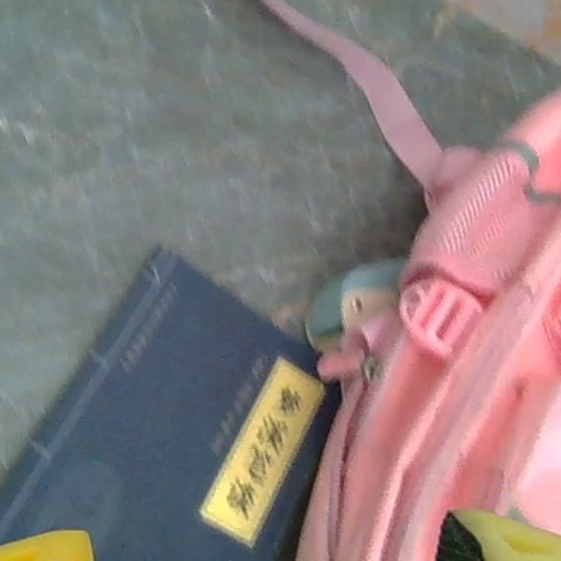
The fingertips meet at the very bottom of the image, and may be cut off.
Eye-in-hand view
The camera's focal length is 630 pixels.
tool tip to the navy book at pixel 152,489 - 0.217m
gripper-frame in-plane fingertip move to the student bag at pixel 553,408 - 0.134m right and 0.094m down
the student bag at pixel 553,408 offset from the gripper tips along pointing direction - 0.175m
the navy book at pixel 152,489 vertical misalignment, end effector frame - 0.133m down
